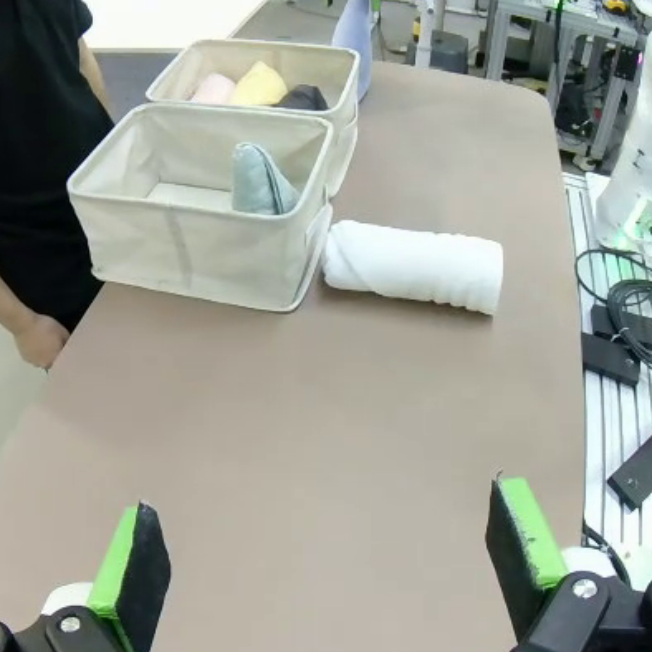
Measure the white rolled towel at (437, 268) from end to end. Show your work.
Actual span ≈ 20.8 cm
Edges: (325, 249), (502, 279)
Span in pixels = √((502 - 325)² + (279 - 249)²) = 180 px
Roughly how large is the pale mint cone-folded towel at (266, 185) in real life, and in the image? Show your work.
Actual span ≈ 6.7 cm
Edges: (266, 151), (266, 214)
Span in pixels = 214 - 151 = 63 px
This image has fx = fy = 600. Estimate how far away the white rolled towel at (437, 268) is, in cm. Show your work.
Depth = focal length · actual span / span in pixels = 600 · 20.8 / 180 = 69.3 cm
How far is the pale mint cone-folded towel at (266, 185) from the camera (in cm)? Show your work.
Depth = focal length · actual span / span in pixels = 600 · 6.7 / 63 = 63.8 cm
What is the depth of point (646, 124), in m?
0.848
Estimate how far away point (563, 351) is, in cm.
65.4
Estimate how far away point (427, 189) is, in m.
0.853
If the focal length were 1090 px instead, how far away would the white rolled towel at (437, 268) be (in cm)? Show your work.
Depth = focal length · actual span / span in pixels = 1090 · 20.8 / 180 = 126.0 cm
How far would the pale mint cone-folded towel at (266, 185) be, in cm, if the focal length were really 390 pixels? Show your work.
Depth = focal length · actual span / span in pixels = 390 · 6.7 / 63 = 41.5 cm
